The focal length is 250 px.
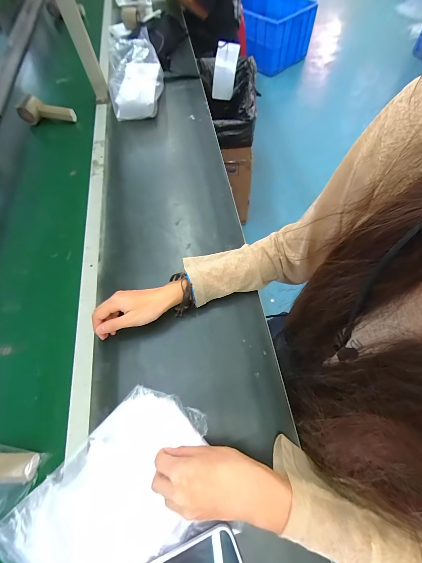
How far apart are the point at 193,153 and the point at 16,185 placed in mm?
1174

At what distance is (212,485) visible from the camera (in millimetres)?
265

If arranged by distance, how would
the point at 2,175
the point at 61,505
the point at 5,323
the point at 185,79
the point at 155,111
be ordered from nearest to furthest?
the point at 61,505
the point at 5,323
the point at 155,111
the point at 185,79
the point at 2,175

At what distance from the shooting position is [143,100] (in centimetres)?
68.5

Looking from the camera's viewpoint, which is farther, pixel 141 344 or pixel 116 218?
pixel 116 218

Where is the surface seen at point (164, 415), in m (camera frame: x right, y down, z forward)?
(-0.073, 0.208, 0.390)

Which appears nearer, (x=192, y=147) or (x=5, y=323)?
(x=5, y=323)

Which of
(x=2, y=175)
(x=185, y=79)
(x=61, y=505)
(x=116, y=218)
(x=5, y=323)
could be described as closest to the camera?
(x=61, y=505)

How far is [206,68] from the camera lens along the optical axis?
1.149 meters

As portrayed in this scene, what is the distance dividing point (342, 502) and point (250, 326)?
24.6 cm

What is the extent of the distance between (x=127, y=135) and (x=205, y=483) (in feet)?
2.593

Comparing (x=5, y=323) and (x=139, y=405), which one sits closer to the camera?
(x=139, y=405)

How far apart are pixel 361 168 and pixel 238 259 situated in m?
0.231

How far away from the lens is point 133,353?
1.384 feet

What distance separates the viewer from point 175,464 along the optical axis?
0.282m

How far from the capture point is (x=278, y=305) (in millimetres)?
1178

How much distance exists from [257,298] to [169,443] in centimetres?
27.5

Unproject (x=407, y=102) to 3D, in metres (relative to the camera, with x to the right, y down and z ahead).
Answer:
(0.162, -0.148, 0.206)

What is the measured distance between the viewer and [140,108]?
69.5 cm

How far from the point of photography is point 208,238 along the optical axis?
0.538m

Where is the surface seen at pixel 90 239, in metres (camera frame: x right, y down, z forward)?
(-0.255, -0.089, 0.529)

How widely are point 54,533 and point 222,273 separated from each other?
405mm

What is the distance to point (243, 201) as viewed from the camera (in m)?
1.286
